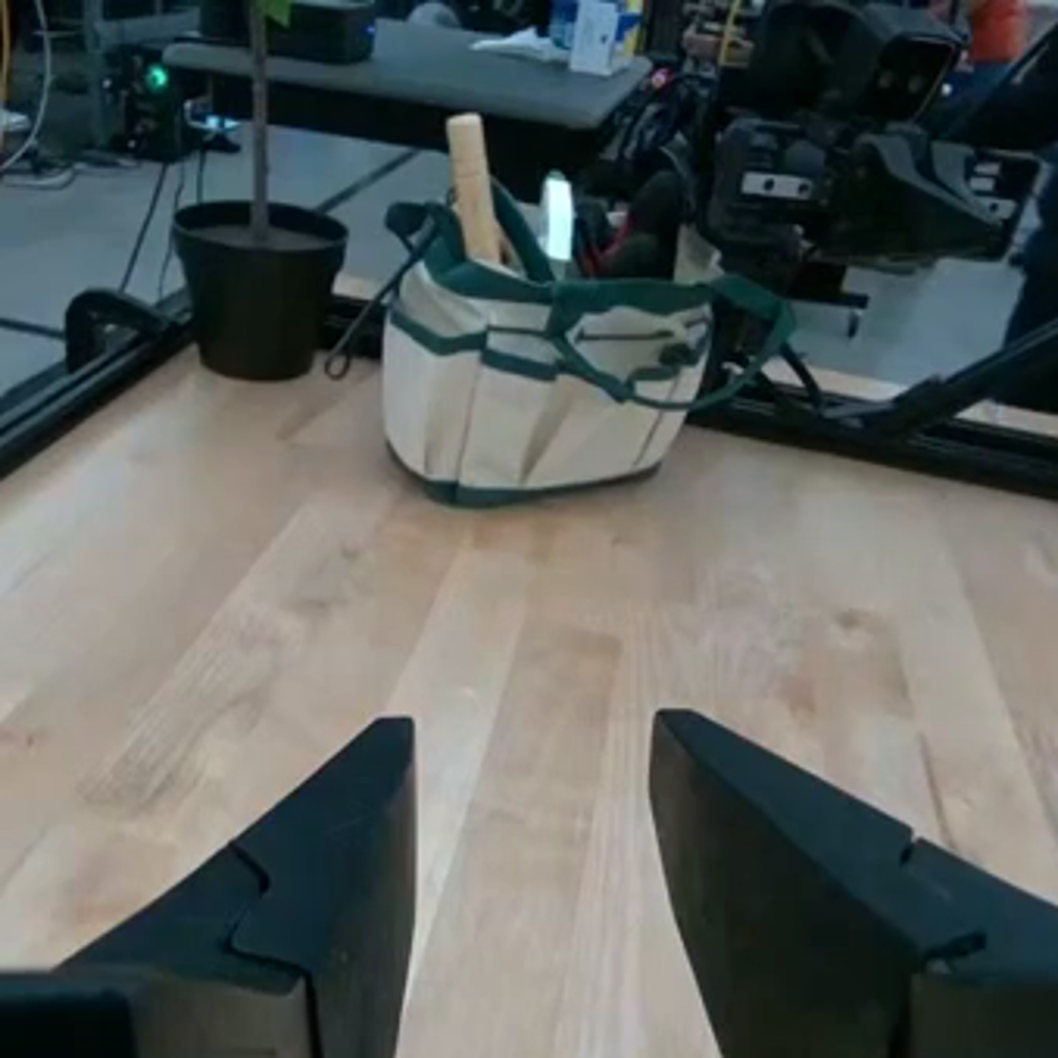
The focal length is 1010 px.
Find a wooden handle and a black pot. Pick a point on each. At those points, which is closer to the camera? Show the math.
Wooden handle: at (463, 126), depth ≈ 47.0 cm
Black pot: at (260, 285), depth ≈ 65.7 cm
Comparison: 47.0 < 65.7
Answer: wooden handle
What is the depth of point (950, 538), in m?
0.625
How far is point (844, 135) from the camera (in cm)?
49.2
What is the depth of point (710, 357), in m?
0.603
